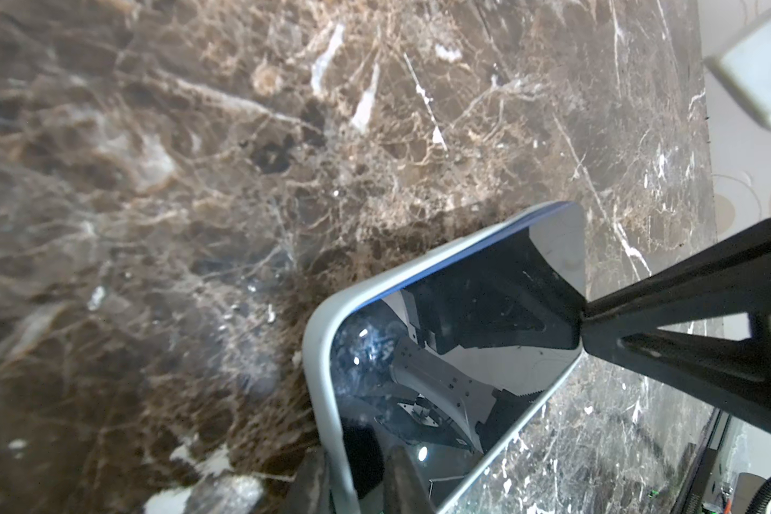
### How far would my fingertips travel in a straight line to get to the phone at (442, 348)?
The phone at (442, 348) is 42 millimeters away.

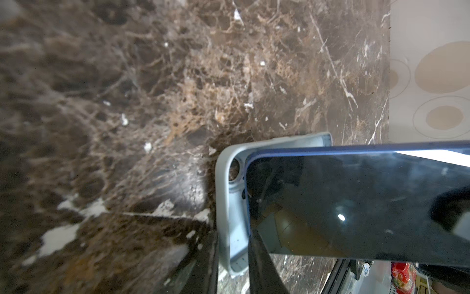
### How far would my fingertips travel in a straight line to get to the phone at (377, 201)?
The phone at (377, 201) is 80 millimeters away.

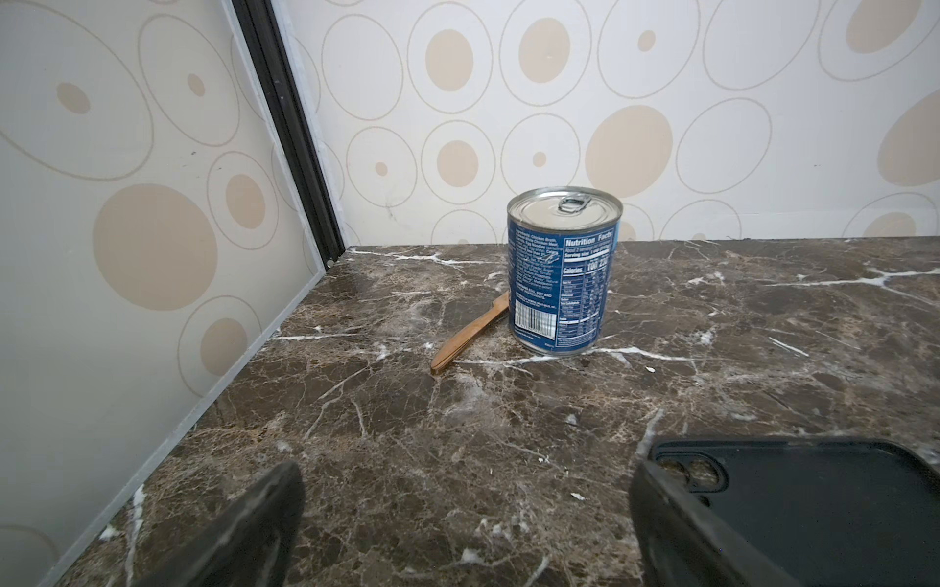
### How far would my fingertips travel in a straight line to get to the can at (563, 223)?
The can at (563, 223) is 185 millimeters away.

